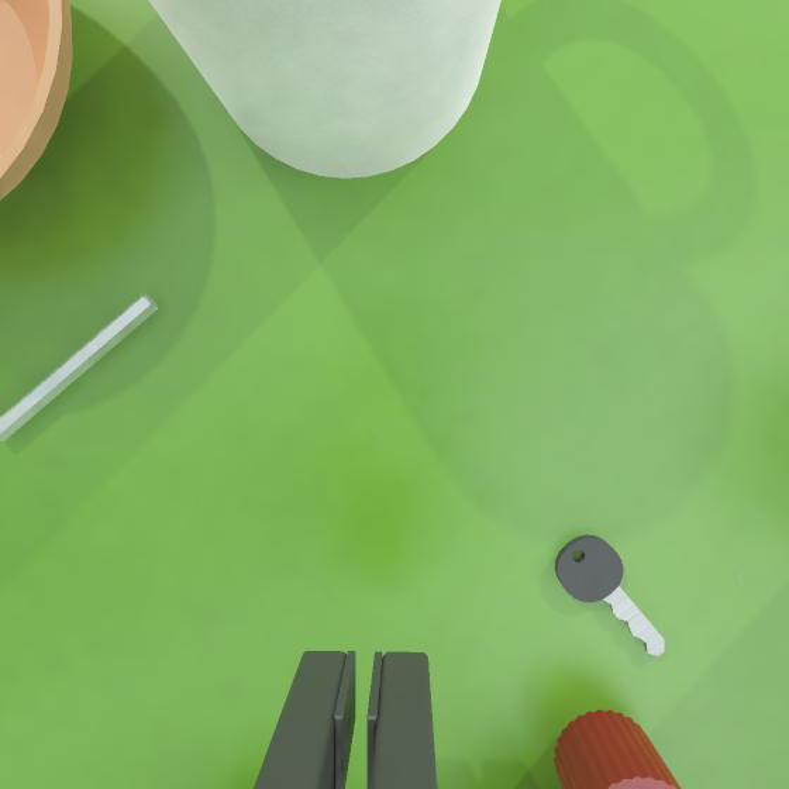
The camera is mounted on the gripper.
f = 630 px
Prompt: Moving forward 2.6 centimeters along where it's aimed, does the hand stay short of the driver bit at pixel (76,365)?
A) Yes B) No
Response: A)

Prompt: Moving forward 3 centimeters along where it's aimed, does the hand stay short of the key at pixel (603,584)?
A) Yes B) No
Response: A)

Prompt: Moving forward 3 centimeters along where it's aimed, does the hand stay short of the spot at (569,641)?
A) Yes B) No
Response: A)

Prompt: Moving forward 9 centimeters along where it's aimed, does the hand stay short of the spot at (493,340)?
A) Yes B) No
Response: B)

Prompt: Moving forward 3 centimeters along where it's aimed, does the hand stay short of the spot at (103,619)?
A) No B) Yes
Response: B)

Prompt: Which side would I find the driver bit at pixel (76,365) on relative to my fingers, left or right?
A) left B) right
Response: A)

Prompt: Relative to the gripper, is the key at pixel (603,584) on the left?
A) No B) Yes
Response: A)

